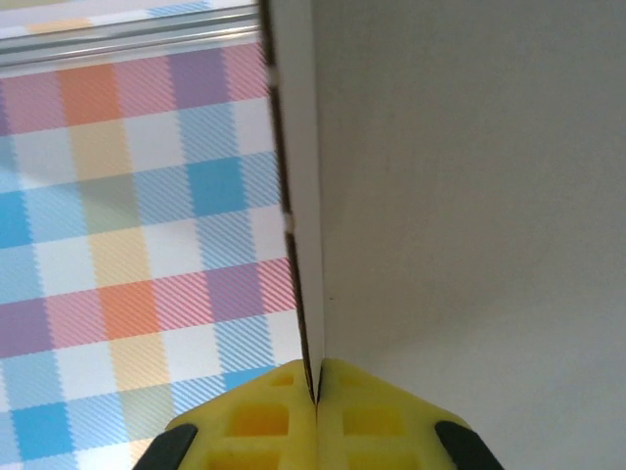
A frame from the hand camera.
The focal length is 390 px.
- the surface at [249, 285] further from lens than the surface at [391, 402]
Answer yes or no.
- yes
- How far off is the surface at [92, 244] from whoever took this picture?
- about 61.6 centimetres
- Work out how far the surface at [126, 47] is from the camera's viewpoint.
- about 59.1 centimetres
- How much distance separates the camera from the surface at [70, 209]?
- about 61.2 centimetres
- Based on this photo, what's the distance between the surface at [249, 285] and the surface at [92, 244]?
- about 26.2 centimetres
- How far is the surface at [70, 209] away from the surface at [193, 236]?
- about 20.0 centimetres
